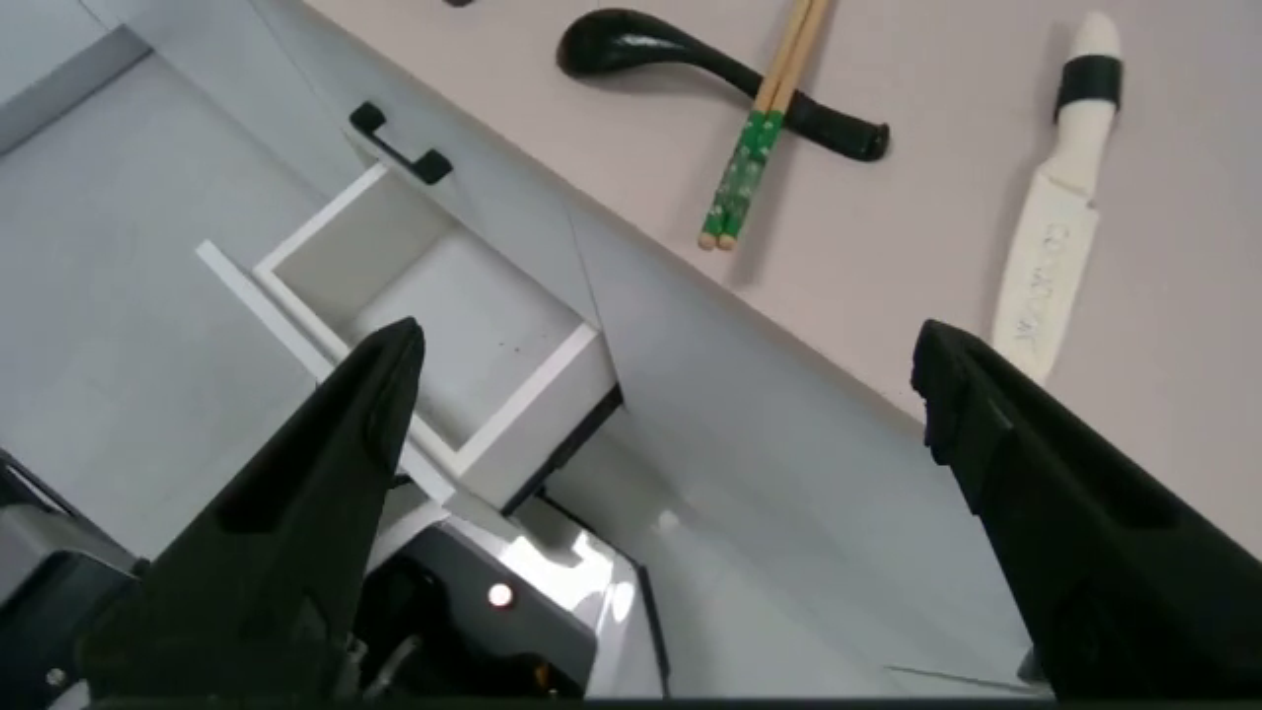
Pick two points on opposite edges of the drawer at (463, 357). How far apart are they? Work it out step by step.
Real size ≈ 35.4 cm
Opposite edges: (299, 230), (573, 443)
Size in pixels = √((573 − 299)² + (443 − 230)²) = 347 px
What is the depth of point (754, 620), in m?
0.91
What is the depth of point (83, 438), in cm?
121.7
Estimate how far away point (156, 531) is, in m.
1.13
